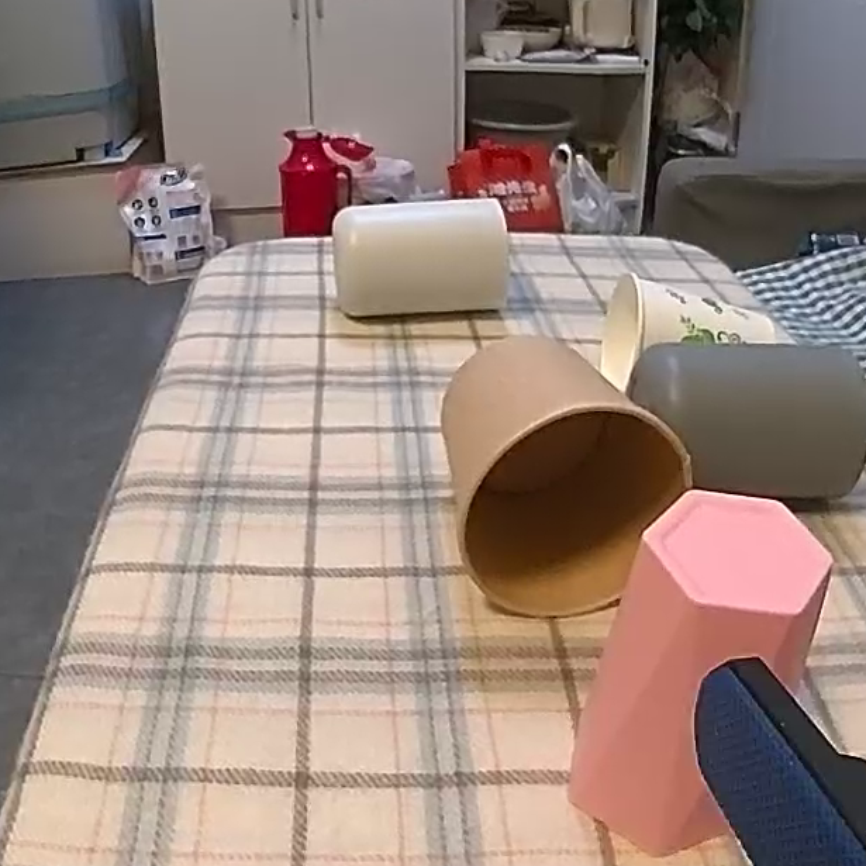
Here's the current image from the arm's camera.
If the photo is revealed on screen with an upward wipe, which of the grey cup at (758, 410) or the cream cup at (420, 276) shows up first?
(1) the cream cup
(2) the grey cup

(2)

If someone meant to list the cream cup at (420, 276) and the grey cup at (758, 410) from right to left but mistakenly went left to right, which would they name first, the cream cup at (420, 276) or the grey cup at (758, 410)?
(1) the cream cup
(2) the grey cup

(1)

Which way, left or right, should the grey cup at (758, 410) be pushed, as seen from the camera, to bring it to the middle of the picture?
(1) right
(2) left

(2)

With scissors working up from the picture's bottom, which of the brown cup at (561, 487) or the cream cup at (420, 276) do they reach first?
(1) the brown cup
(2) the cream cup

(1)

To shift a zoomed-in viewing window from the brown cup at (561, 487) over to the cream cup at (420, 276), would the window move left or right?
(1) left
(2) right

(1)

